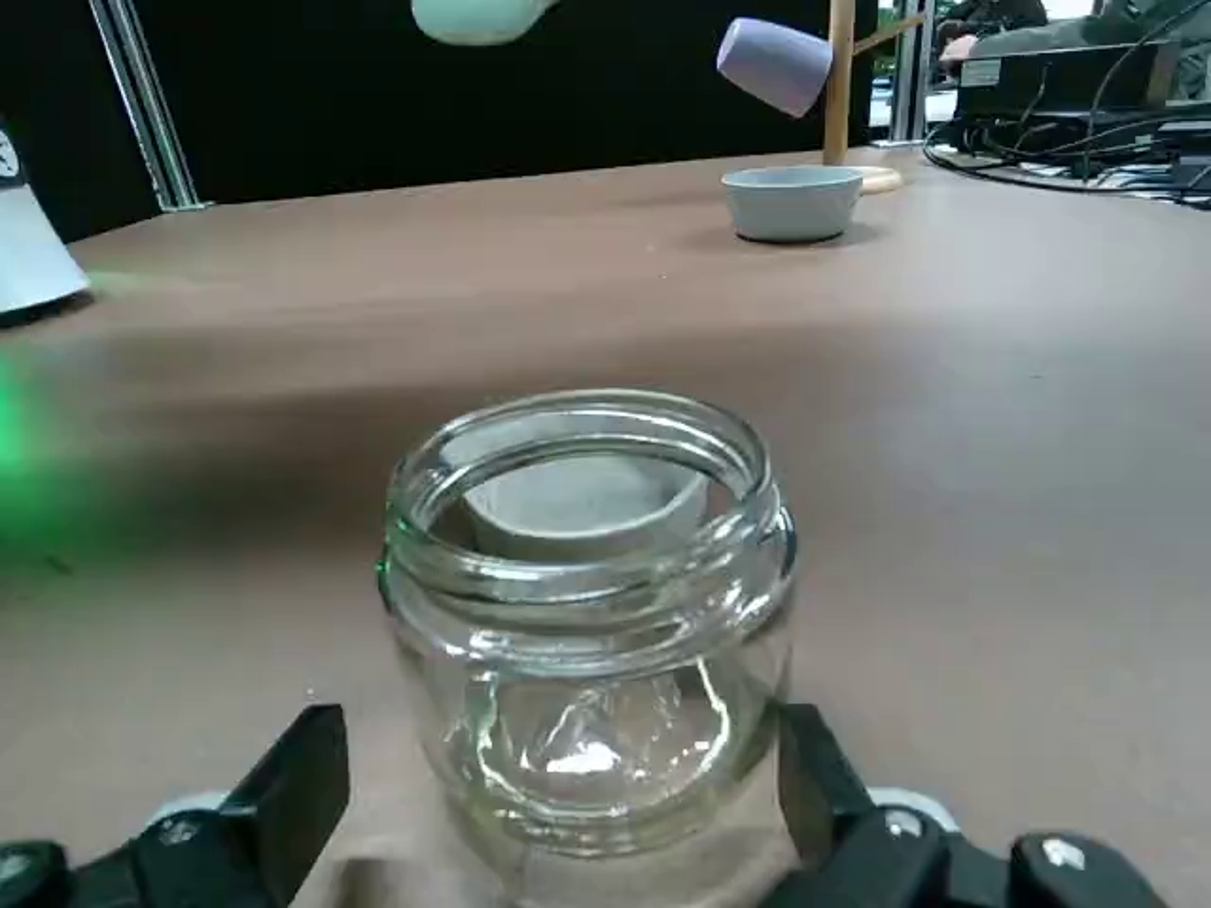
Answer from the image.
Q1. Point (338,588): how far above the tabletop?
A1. Roughly 0 millimetres

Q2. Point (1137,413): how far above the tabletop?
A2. Roughly 0 millimetres

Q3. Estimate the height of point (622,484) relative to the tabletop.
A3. Roughly 33 millimetres

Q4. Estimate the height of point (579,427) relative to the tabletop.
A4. Roughly 43 millimetres

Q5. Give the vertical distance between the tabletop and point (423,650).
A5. Roughly 22 millimetres

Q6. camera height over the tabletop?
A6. Roughly 136 millimetres

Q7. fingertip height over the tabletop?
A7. Roughly 16 millimetres

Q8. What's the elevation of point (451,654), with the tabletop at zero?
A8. Roughly 24 millimetres

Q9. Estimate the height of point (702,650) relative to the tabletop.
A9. Roughly 19 millimetres

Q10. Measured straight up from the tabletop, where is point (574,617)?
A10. Roughly 34 millimetres

